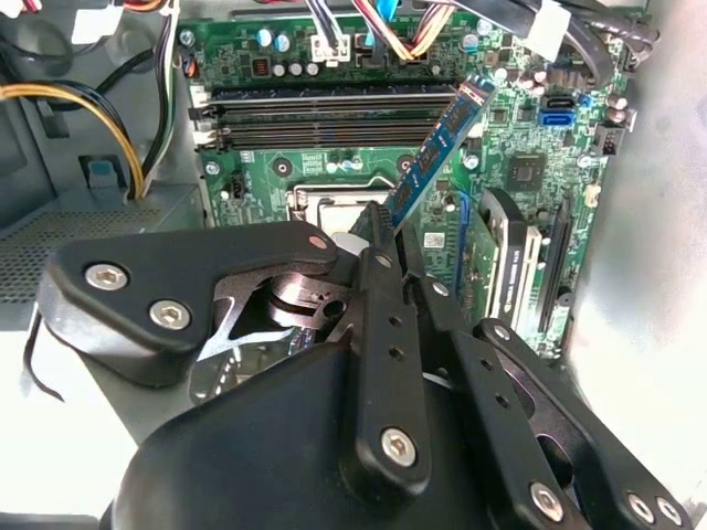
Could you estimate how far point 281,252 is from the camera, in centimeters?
Point 281,252 sits about 10.5cm away.
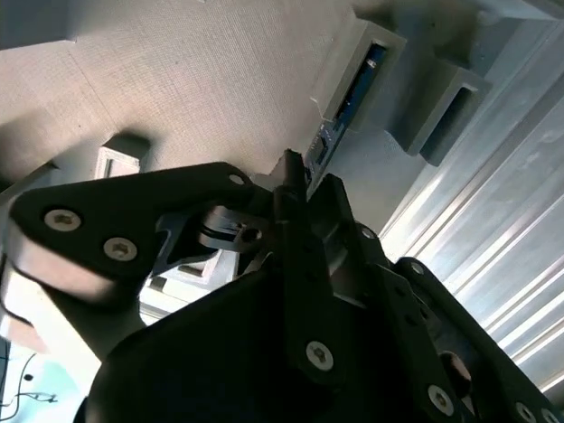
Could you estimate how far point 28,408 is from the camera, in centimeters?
Point 28,408 sits about 154.5cm away.
